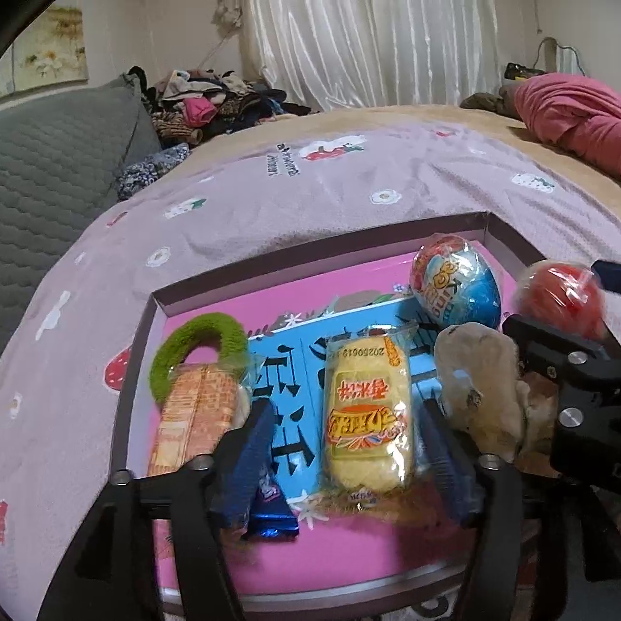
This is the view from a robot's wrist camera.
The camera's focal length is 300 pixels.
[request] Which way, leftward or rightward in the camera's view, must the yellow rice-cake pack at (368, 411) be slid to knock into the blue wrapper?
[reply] Leftward
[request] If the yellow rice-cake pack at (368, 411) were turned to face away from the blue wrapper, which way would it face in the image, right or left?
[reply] Right
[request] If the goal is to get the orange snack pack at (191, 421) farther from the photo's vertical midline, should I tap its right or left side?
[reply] Right
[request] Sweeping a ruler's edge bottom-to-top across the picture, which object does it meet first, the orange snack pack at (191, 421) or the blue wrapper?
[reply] The blue wrapper
